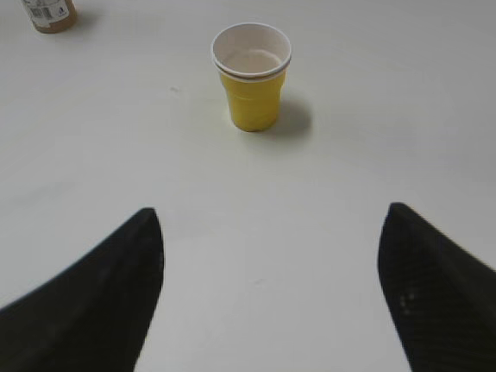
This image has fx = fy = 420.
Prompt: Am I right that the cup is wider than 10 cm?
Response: No

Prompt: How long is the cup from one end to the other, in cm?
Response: Around 9.8 cm

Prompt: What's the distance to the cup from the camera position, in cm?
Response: Around 40.0 cm

